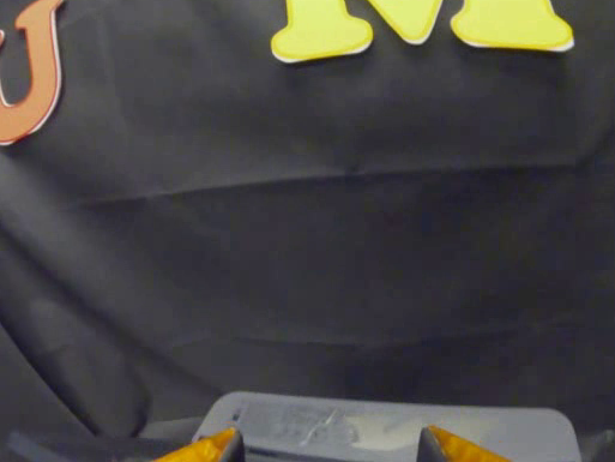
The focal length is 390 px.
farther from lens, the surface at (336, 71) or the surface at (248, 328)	the surface at (248, 328)
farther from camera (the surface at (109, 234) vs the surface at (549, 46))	the surface at (109, 234)
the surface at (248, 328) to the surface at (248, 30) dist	54.9cm
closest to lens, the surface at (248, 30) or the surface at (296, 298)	the surface at (248, 30)
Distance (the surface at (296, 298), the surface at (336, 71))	39.3cm
